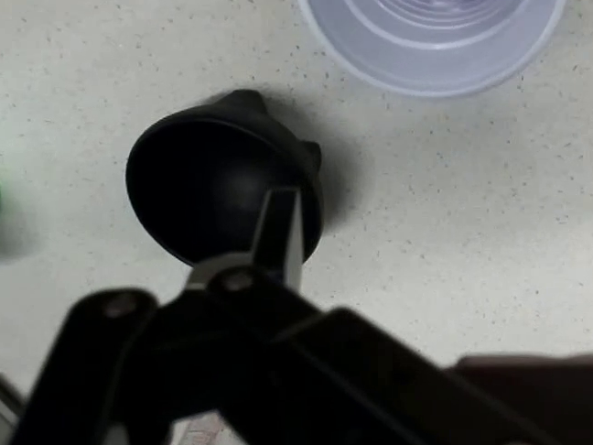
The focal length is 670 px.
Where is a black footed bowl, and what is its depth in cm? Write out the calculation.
Location: (212, 172)
Opposite edges: (125, 183), (319, 172)
Size in the image = √((319 − 125)² + (183 − 172)²) = 194 px
Physical size ≈ 12.0 cm
Distance = focal length × physical size ÷ size in the image = 670 × 12.0 ÷ 194 = 41.4 cm
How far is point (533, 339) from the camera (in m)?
0.484
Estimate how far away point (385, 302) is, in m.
0.496
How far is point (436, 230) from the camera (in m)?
0.449
